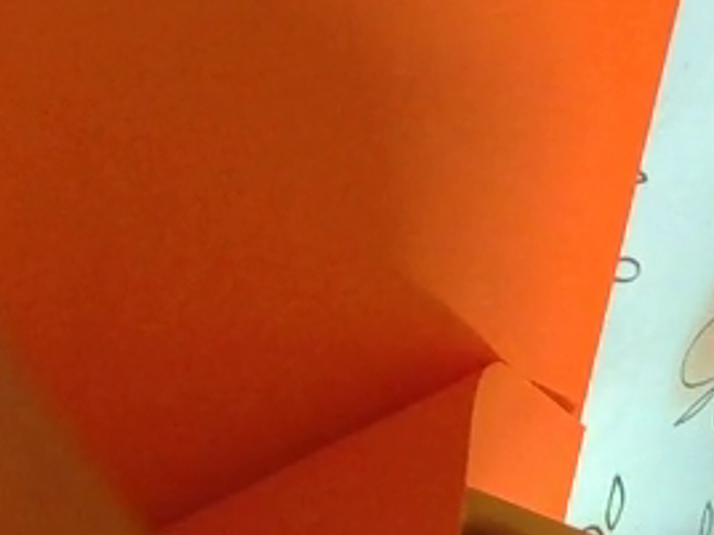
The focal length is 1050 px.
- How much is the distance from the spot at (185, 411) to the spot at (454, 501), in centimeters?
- 2.0 centimeters
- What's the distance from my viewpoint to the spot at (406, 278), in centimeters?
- 8.2 centimeters
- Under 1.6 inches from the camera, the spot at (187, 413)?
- No
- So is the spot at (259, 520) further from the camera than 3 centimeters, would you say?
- Yes
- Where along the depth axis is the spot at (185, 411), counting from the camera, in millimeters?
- 74 millimeters
